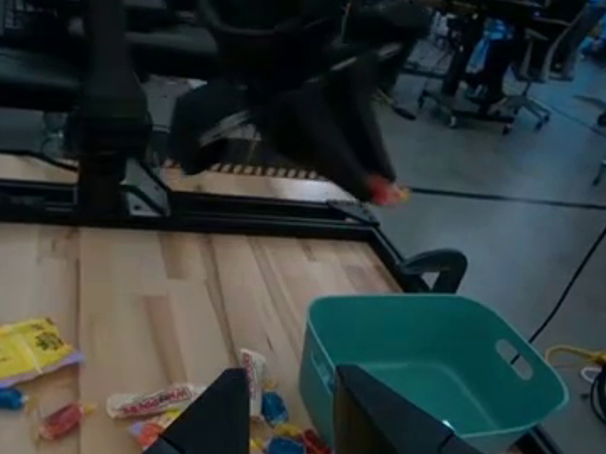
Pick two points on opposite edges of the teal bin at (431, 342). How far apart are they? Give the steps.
Actual size ≈ 21.9 cm
Edge pixels: (302, 364), (561, 380)
Size in pixels = √((561 - 302)² + (380 - 364)²) = 259 px
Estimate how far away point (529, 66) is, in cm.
436.1
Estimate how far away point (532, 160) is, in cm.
405.6
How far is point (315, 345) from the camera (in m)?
0.443
